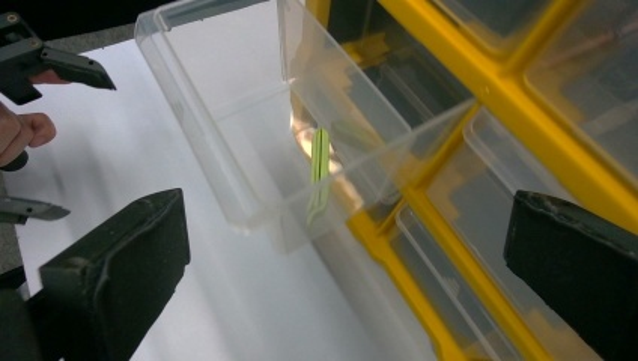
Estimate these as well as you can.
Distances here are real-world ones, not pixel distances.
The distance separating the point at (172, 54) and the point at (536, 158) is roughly 6.2 inches.
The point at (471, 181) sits 6.6 inches from the camera.
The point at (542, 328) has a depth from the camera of 6.5 inches.
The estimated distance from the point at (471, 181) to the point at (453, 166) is 0.5 inches.
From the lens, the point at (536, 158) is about 4.9 inches away.
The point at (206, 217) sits 12.3 inches from the camera.
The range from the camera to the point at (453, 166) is 6.8 inches.
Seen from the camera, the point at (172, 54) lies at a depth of 5.7 inches.
